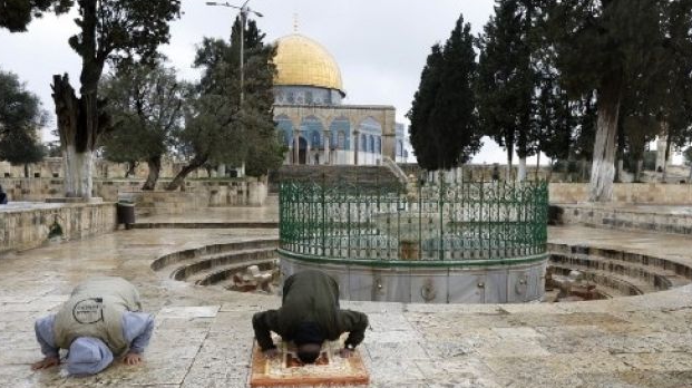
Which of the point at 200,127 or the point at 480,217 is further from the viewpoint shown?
the point at 200,127

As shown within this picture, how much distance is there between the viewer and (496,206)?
8.97 meters

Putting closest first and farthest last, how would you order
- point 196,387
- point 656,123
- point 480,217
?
1. point 196,387
2. point 480,217
3. point 656,123

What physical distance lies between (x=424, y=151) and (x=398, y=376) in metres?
33.2

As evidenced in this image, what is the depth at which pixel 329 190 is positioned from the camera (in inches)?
354

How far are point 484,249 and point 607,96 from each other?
12.3 m

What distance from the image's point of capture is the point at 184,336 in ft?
17.0

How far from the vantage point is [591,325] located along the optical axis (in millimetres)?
5571

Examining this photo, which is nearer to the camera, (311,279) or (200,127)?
(311,279)

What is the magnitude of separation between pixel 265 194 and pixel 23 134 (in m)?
12.0

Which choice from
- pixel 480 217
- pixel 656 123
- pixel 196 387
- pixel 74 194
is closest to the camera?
pixel 196 387

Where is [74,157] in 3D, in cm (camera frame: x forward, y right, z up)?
(1575, -693, 92)

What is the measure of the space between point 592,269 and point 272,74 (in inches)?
886

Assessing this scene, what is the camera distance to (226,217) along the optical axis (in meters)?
19.5

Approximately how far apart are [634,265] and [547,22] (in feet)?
33.0

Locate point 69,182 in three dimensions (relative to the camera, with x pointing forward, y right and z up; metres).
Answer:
(15.79, -7.06, 0.30)

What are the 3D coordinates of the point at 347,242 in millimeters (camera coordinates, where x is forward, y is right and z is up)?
(9437, 18, -745)

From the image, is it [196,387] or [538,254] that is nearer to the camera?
[196,387]

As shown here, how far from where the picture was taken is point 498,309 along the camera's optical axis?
6.29 m

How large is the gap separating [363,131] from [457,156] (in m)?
21.3

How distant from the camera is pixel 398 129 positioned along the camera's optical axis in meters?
64.3

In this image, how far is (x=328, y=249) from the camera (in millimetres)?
9549

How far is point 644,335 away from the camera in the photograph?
5.22 meters
